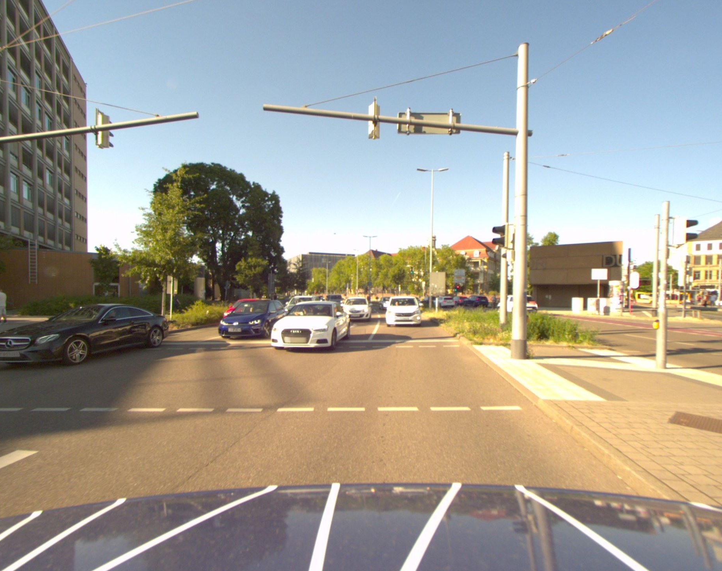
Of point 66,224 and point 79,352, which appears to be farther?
point 66,224

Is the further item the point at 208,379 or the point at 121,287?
the point at 121,287

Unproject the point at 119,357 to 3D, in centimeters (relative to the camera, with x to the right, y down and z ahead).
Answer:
(-700, 207, 973)

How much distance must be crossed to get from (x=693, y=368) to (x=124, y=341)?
1454cm

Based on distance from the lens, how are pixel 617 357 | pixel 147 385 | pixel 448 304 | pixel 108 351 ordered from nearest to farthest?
pixel 147 385, pixel 108 351, pixel 617 357, pixel 448 304

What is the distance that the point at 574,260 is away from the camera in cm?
4394

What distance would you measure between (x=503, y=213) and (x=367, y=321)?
1003cm

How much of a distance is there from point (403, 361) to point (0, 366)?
919 cm

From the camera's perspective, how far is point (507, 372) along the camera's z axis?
7.70 m

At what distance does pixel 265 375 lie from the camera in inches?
294

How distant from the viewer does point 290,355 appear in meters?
9.87

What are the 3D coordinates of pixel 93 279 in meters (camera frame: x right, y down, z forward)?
(-23.95, -0.52, 30.20)

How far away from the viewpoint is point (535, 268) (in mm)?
45969

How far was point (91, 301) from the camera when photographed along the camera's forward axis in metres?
24.2

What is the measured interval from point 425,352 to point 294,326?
384 centimetres

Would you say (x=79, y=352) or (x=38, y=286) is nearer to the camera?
(x=79, y=352)

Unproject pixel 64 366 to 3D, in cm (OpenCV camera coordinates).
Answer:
(-685, 187, 765)

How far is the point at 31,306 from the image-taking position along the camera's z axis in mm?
22692

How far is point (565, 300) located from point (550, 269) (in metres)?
5.34

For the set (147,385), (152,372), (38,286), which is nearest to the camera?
(147,385)

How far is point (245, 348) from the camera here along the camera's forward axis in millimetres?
11424

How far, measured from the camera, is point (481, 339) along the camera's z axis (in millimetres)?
11702

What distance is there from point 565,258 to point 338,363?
4362 centimetres
